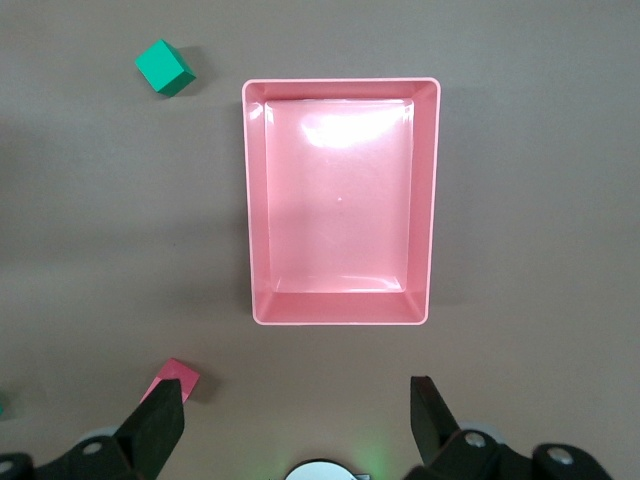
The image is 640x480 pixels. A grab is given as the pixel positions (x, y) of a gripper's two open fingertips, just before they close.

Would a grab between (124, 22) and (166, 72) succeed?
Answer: No

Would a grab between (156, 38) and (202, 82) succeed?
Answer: Yes

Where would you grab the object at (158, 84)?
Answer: [[143, 80], [185, 48]]

